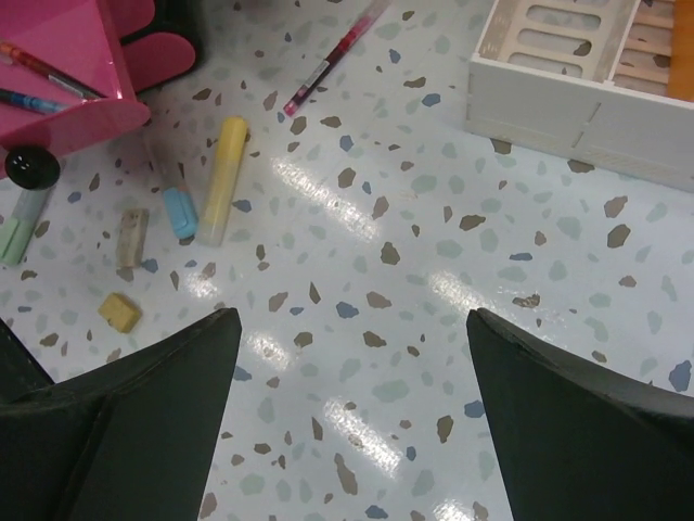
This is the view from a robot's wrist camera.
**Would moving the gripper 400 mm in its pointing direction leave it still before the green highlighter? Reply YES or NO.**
NO

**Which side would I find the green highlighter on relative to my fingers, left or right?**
left

